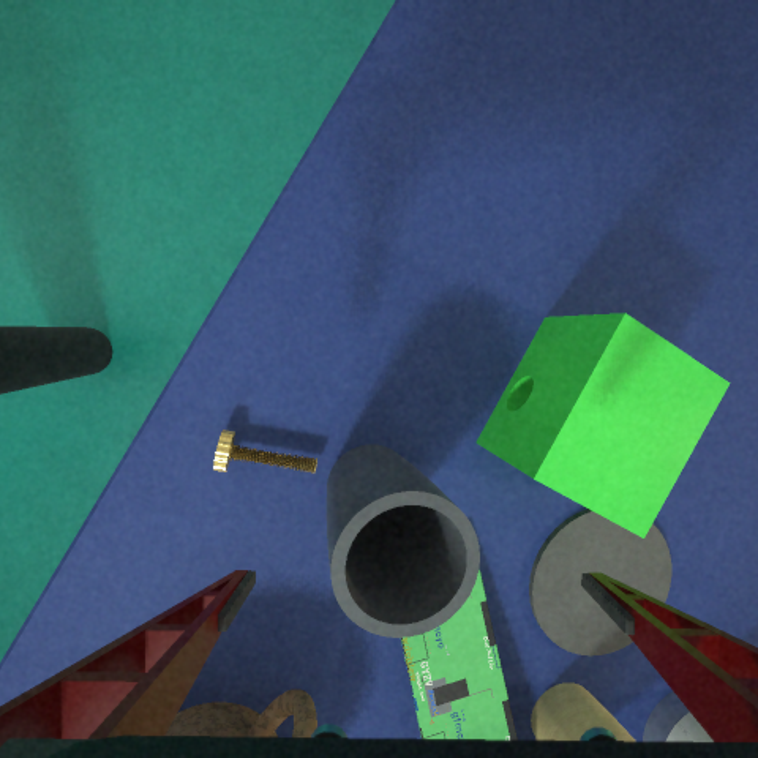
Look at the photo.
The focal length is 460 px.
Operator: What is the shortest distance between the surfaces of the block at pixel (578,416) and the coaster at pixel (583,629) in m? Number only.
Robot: 0.017
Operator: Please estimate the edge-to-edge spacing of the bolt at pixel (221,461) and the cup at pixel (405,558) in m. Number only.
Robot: 0.008
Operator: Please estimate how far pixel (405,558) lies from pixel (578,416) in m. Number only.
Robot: 0.096
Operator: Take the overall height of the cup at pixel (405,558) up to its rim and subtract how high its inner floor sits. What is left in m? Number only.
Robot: 0.076
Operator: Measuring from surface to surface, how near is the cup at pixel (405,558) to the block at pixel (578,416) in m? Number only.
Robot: 0.035
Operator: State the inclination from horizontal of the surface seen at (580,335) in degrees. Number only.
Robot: 90
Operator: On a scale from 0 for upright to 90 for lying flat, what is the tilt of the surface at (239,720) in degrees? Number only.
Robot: 10
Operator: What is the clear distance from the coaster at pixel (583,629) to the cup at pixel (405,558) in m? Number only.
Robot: 0.084
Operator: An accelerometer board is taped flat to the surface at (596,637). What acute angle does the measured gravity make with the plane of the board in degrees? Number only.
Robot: 90
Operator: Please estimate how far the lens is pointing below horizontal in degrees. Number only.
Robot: 78
